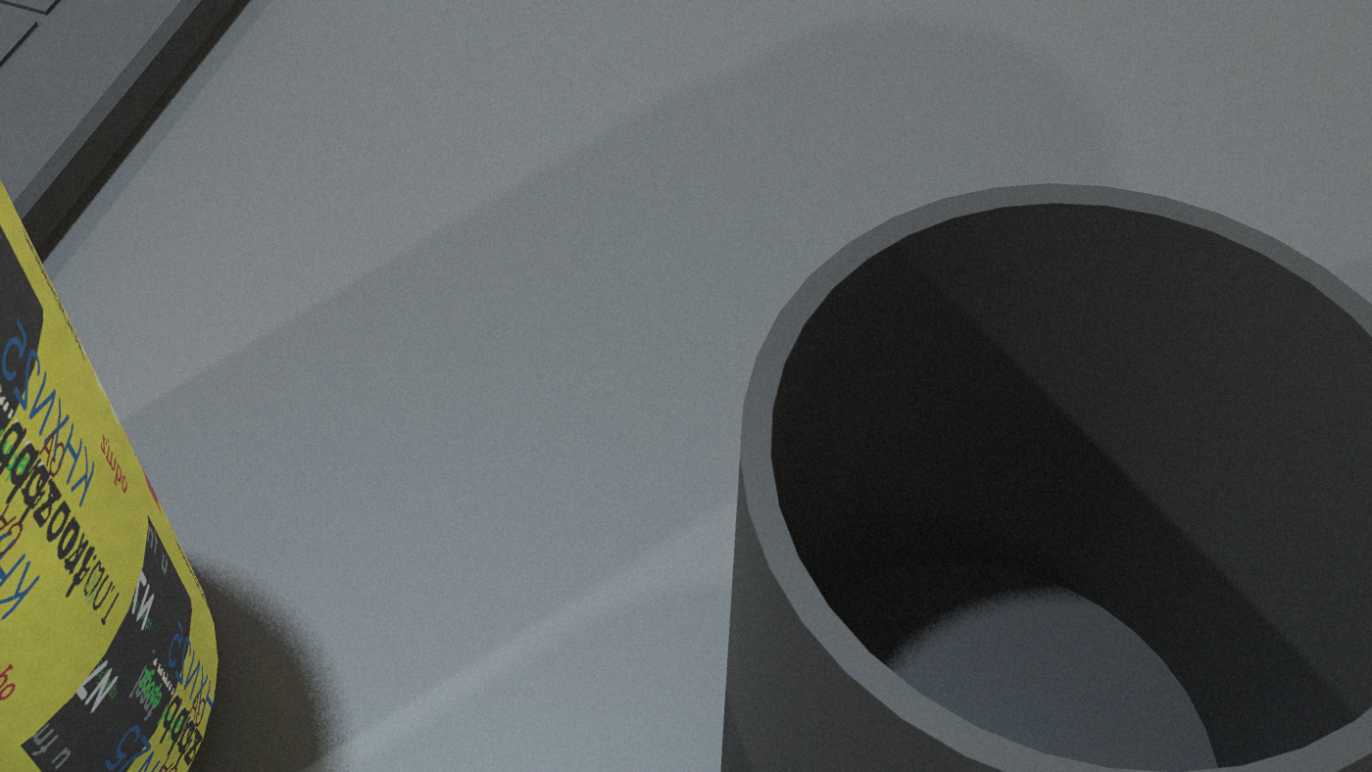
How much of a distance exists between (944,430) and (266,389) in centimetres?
11.7

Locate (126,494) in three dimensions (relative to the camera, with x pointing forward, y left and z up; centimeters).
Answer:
(18.9, 6.7, -1.3)

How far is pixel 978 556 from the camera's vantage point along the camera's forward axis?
0.779ft

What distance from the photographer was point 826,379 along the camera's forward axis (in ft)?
0.60

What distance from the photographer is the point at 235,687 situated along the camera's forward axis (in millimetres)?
231

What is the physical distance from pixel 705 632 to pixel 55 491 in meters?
0.10

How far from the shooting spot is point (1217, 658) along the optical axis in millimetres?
215

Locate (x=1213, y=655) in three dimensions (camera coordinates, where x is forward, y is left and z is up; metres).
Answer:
(0.216, -0.072, -0.037)

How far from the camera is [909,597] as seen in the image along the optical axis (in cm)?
23.6

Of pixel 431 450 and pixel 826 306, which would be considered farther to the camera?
pixel 431 450

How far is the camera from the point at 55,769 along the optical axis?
7.37 inches

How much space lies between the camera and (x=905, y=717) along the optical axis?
5.46 inches

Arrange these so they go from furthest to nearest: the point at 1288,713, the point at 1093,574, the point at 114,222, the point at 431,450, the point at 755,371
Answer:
the point at 114,222 > the point at 431,450 > the point at 1093,574 > the point at 1288,713 > the point at 755,371

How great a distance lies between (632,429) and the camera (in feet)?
0.85

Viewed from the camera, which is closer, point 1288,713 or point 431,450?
point 1288,713

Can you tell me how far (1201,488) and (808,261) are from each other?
0.10 metres

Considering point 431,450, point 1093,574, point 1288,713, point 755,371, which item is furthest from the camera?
point 431,450

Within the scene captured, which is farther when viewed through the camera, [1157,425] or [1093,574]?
[1093,574]

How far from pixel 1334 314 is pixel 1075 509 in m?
0.06

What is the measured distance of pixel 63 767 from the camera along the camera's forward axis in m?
0.19

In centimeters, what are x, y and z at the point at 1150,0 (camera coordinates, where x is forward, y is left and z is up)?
(32.3, -9.5, 7.9)

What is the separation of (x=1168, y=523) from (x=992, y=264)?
0.05 meters
